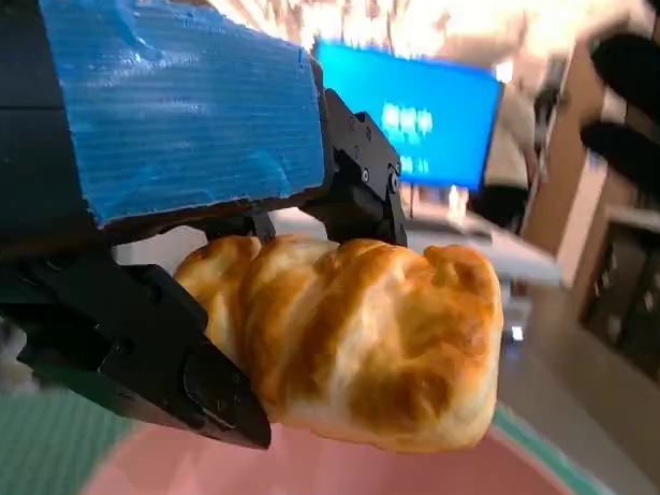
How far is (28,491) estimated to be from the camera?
0.253m

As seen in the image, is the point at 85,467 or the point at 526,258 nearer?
the point at 85,467

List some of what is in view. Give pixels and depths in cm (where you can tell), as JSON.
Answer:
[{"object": "bowl", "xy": [306, 471], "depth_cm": 23.3}, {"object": "bread", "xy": [360, 338]}]

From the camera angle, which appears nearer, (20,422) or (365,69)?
(20,422)

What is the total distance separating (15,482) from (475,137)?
4.278 ft

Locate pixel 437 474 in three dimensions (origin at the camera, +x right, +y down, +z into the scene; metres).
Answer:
(0.059, 0.124, 0.227)

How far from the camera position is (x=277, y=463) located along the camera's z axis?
0.743ft

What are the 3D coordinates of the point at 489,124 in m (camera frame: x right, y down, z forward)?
(0.487, -0.376, 1.289)

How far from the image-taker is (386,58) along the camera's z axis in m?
1.137

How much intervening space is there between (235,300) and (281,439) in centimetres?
15.6

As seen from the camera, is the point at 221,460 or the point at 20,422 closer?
the point at 221,460

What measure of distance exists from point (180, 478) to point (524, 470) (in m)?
0.164

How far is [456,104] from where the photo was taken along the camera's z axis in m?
1.237

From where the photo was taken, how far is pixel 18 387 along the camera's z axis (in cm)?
34.6

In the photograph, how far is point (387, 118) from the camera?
117.9 centimetres

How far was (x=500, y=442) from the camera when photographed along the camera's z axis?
8.52 inches

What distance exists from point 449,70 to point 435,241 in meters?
0.524

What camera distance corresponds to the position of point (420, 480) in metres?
0.229
